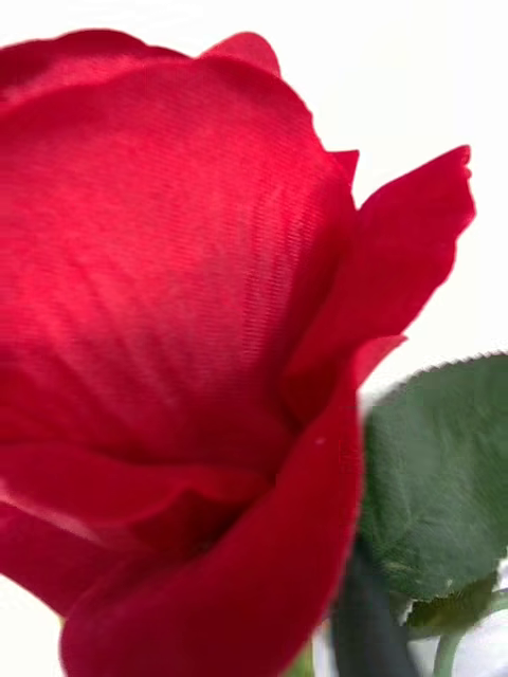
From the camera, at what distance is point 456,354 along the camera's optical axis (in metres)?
0.114

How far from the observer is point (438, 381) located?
0.112 meters

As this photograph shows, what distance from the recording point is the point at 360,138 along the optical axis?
0.339 ft

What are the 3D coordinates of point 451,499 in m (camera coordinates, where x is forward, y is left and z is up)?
(0.100, -0.049, -0.039)

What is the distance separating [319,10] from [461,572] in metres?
0.137

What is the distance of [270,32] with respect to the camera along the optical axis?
9.7 cm

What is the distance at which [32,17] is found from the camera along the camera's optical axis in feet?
0.293

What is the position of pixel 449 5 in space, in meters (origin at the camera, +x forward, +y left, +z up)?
(0.102, -0.049, 0.083)

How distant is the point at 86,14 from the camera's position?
0.091 metres

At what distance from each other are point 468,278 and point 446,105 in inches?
1.78

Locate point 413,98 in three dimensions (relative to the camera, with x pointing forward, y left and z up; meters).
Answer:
(0.104, -0.041, 0.061)

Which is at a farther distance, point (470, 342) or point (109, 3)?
point (470, 342)

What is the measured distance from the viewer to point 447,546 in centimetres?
9.7

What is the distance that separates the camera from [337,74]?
0.101 meters

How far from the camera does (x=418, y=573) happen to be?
3.79 inches

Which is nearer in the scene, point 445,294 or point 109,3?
point 109,3

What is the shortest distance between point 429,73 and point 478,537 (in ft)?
0.379

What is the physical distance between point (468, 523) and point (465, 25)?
0.124 m
